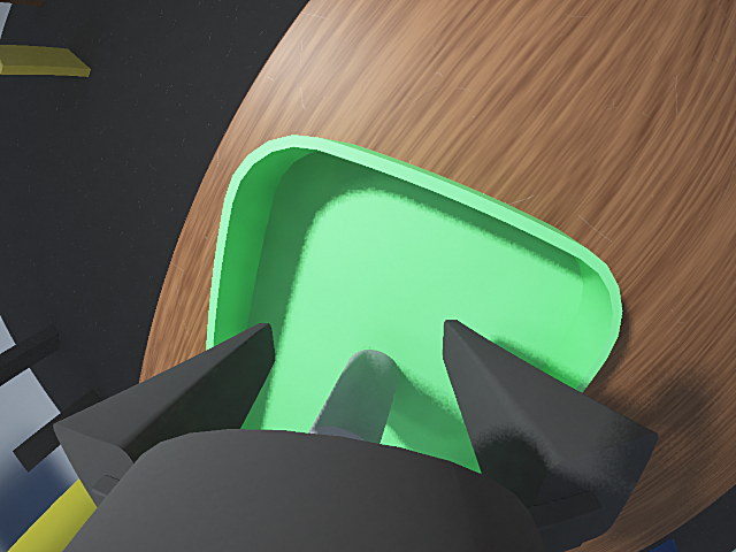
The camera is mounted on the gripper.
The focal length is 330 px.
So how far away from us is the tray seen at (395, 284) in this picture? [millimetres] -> approx. 176 mm
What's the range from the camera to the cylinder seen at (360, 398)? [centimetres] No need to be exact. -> approx. 15 cm
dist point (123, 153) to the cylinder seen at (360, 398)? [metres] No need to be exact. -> approx. 1.45 m
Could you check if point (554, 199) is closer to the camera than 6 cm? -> no
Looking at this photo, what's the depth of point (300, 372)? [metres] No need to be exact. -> approx. 0.21 m
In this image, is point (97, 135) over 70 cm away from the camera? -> yes
